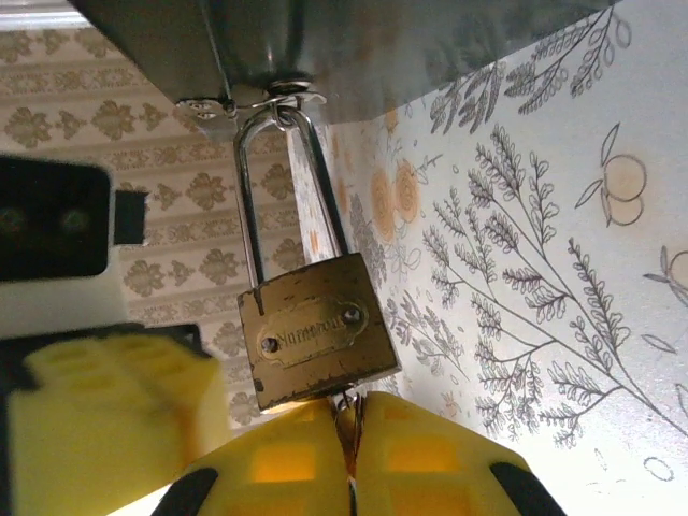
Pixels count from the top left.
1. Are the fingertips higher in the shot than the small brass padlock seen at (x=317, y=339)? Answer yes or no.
No.
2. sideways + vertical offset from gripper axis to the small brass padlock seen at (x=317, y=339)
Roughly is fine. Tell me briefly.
Just 1 cm to the left and 2 cm up.
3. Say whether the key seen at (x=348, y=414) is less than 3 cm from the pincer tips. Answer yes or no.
yes
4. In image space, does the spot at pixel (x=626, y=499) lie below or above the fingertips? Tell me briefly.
In the frame, the spot at pixel (x=626, y=499) is below the fingertips.
